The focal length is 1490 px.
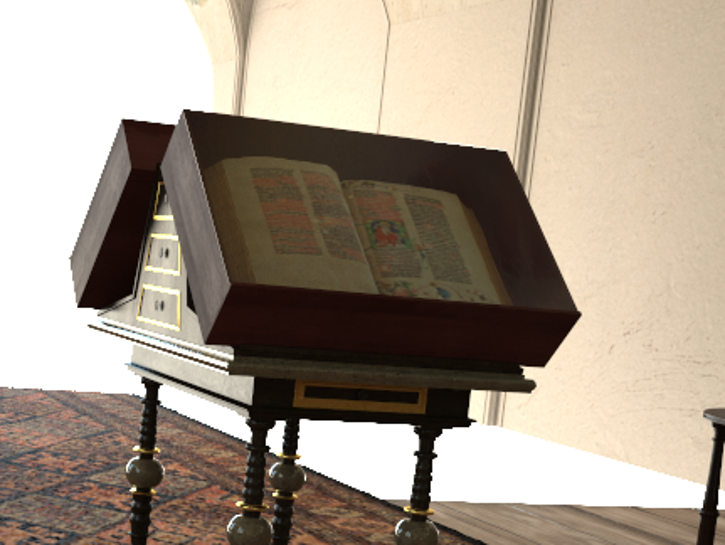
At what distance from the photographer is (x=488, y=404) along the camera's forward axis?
14.9 meters

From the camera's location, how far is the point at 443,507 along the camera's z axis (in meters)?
9.55

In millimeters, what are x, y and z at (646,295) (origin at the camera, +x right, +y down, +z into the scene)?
(2394, 208, 12935)

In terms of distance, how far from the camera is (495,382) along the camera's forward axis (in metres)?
5.03

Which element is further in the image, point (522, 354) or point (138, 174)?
point (138, 174)

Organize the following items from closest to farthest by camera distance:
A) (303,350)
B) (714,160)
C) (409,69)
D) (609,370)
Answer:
(303,350) → (714,160) → (609,370) → (409,69)

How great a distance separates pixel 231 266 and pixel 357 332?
0.50 meters

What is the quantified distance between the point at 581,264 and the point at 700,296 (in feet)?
5.65

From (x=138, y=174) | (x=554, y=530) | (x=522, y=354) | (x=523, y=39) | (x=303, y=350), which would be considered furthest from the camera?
(x=523, y=39)

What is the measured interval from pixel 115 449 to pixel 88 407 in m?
2.40

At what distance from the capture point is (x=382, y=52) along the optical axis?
17.9m

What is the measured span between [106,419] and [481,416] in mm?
4419

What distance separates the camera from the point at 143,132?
18.4 feet

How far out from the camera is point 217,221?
4660 mm

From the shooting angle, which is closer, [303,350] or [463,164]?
[303,350]

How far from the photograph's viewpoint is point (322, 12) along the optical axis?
64.2ft

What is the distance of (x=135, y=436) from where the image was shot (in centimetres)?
1117

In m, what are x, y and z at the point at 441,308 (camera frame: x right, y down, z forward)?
(0.25, 0.12, 4.80)

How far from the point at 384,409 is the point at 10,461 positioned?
16.2ft

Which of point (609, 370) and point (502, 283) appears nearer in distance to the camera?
point (502, 283)

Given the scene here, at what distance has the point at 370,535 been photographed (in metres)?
8.15

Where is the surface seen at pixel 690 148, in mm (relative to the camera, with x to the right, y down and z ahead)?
(2658, -985, 12631)

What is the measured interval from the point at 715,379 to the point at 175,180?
790 cm
